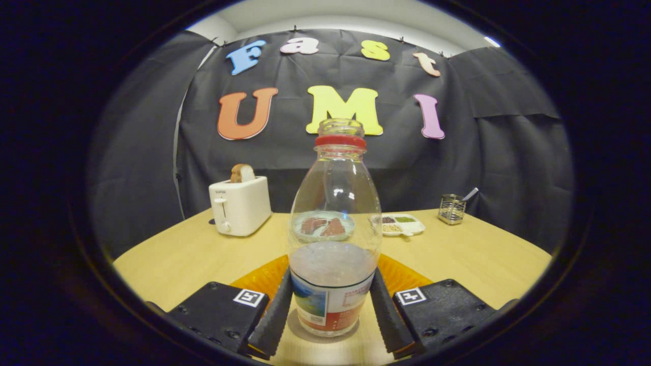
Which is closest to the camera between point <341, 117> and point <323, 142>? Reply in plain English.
Looks like point <323, 142>.
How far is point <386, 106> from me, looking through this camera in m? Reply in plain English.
Somewhere near 0.677 meters.
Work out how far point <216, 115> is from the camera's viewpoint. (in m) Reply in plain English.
About 0.609 meters from the camera.
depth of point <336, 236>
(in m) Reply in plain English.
It's roughly 0.086 meters from the lens.
